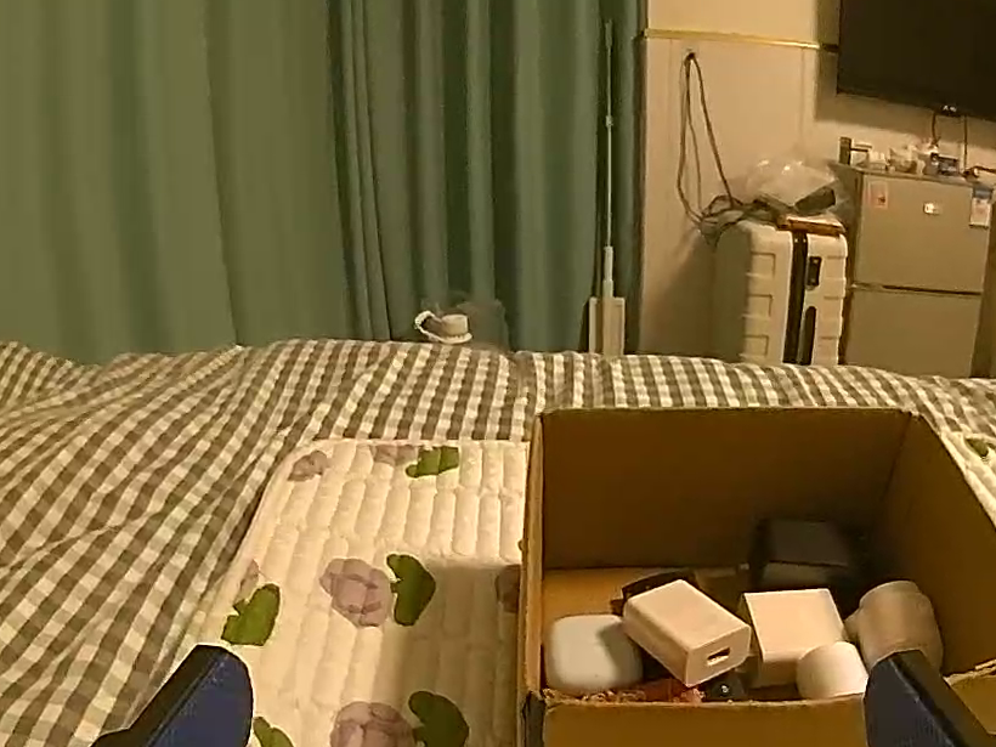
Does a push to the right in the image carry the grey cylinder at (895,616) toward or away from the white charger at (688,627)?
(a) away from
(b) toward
(a) away from

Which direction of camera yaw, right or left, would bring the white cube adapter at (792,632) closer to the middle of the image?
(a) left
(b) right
(b) right

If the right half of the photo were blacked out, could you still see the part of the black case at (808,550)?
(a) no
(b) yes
(a) no

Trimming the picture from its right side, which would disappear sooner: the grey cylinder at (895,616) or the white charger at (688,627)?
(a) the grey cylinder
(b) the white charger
(a) the grey cylinder

